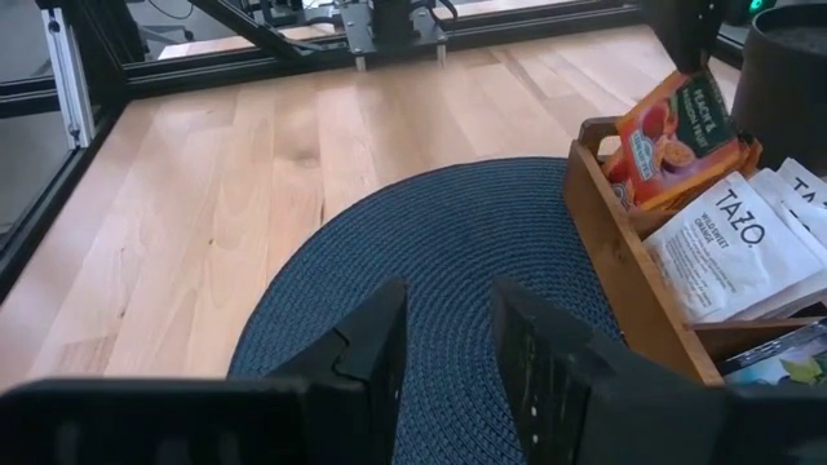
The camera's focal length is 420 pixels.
Moving straight along its axis, the tool tip reaches the level of the wooden tray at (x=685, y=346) after 5.6 cm.
Pointing the fingers straight at the wooden tray calls for a shift of 10.7 cm to the right and 5.5 cm down.
